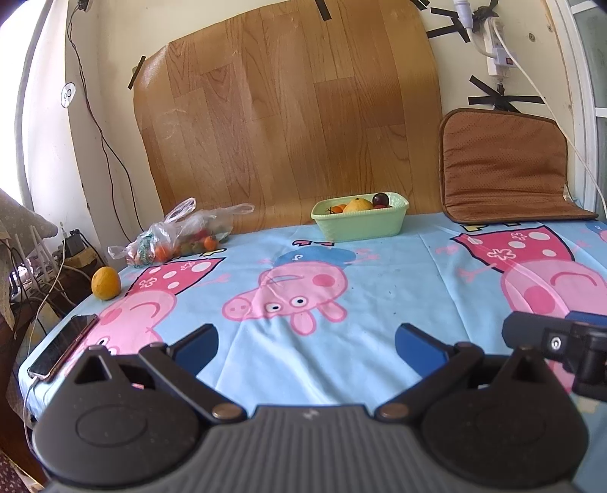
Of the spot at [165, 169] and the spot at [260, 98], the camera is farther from the spot at [165, 169].
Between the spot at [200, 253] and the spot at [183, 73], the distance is 0.444m.
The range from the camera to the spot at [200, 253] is 0.550m.
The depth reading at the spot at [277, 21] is 0.447m.
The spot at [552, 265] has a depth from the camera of 0.264m.
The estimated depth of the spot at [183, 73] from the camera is 0.520m.
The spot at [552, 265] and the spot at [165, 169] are 0.835m apart.
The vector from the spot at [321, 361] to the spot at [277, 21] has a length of 0.649m.
